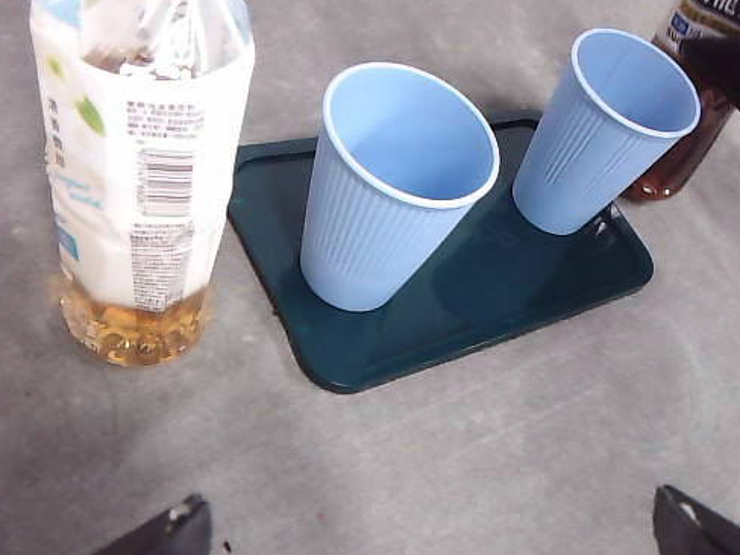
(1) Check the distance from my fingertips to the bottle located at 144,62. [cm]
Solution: About 15.1 cm
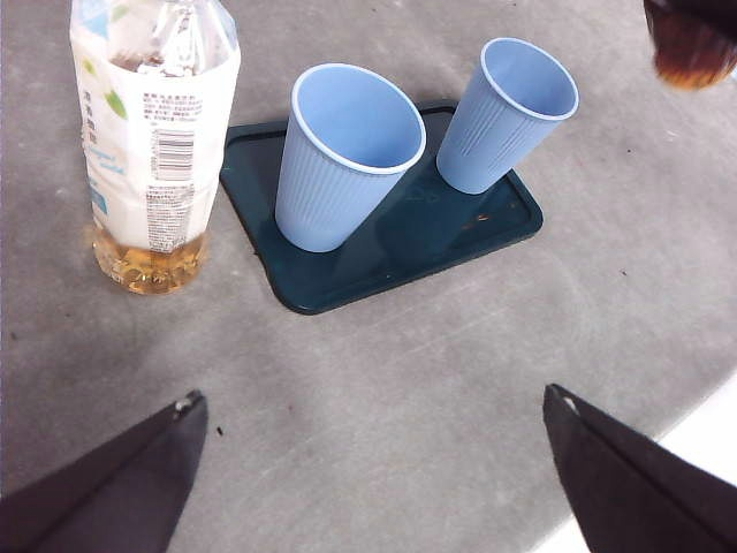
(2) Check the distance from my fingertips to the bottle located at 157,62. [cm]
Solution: About 15.1 cm
